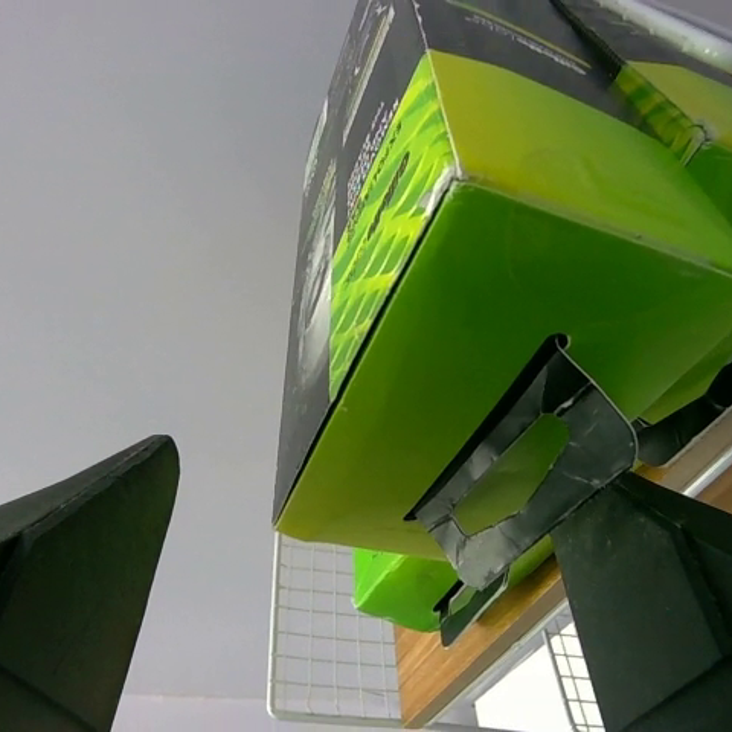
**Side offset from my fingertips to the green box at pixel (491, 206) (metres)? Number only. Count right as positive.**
0.021

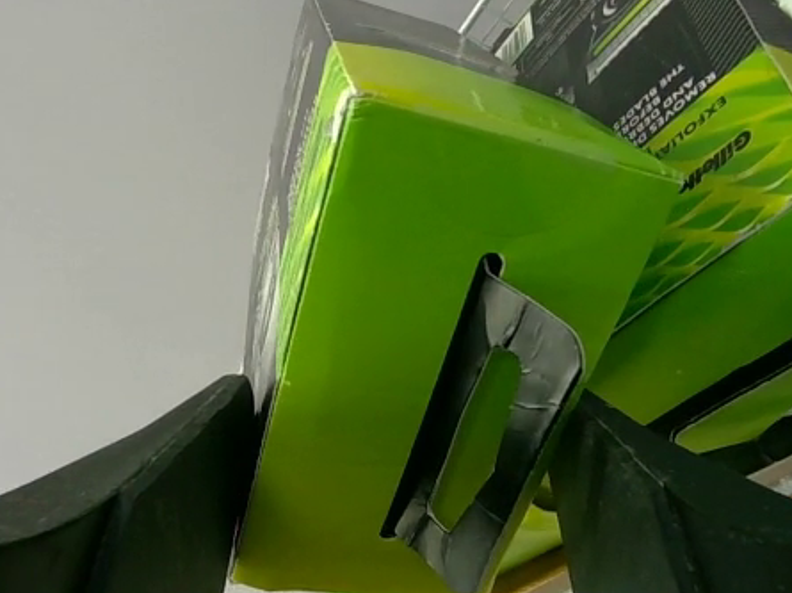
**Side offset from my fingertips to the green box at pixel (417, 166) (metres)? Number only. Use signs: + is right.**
0.005

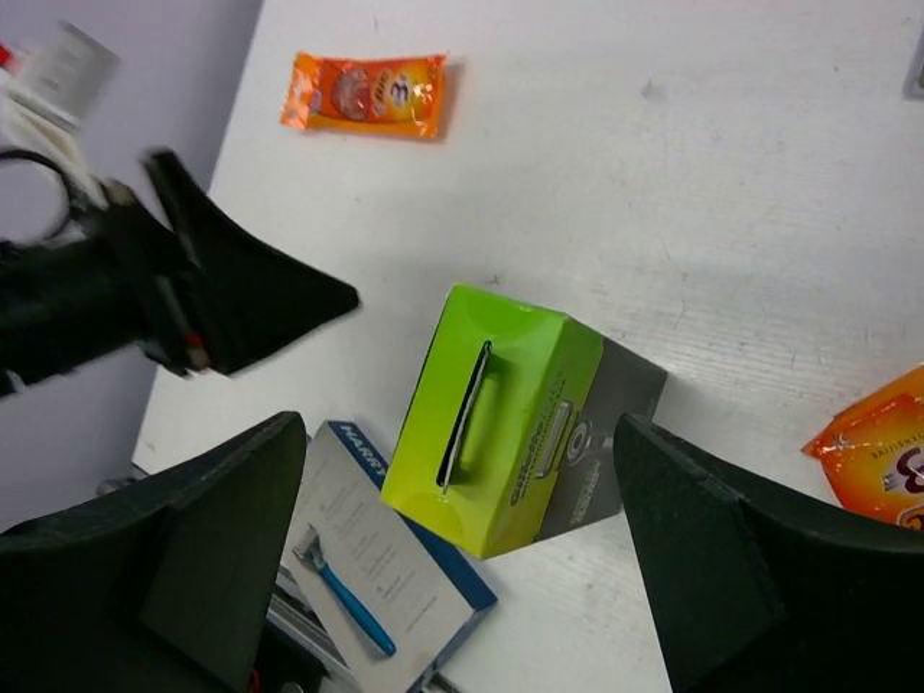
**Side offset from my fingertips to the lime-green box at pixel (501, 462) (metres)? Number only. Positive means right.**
0.019

